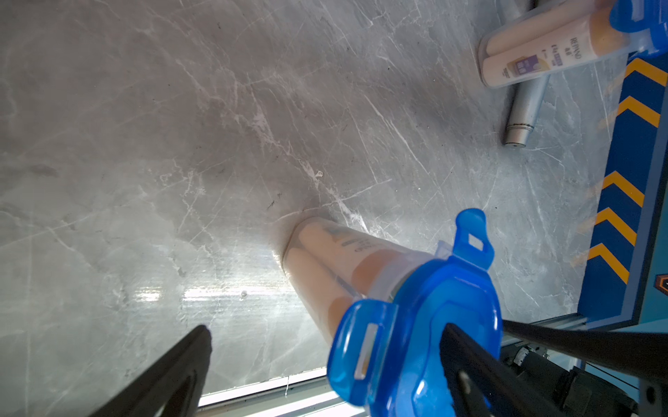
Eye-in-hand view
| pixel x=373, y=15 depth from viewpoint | 235 mm |
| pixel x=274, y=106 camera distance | 204 mm |
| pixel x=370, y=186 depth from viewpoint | 257 mm |
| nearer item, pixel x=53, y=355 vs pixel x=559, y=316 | pixel x=53, y=355 |
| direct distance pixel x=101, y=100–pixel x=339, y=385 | 213 mm |
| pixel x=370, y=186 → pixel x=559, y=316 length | 586 mm |
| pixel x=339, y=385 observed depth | 83 mm |
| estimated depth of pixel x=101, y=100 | 156 mm |
